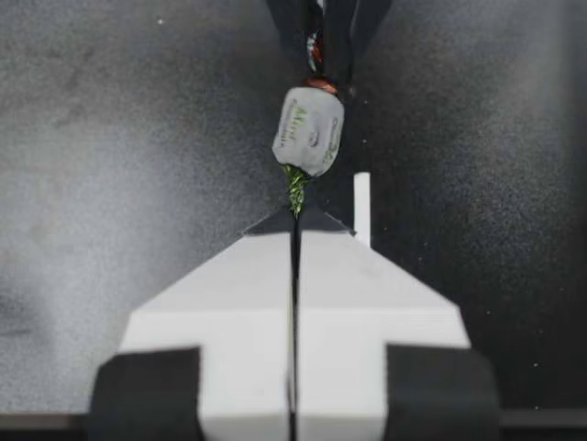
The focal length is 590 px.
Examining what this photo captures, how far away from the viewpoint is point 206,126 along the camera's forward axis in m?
0.368

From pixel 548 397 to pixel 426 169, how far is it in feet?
0.477

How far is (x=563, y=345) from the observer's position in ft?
1.070

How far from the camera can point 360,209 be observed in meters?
0.350

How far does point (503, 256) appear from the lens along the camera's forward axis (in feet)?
1.110

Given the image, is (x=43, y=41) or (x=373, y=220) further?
(x=43, y=41)

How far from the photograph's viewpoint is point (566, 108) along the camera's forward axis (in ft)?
1.159

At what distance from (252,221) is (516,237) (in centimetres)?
15.6

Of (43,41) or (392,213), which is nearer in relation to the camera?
(392,213)

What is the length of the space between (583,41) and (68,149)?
0.330m

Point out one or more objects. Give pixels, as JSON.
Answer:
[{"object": "green twist", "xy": [294, 188]}]

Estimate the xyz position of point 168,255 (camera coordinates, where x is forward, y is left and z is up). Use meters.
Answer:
(0.354, 0.074, -0.016)

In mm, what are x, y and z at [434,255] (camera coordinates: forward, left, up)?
(341, -83, -16)

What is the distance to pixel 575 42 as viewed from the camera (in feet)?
1.186

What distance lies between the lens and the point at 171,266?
0.352 meters

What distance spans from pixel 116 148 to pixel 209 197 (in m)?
0.069

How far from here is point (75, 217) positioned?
1.190ft
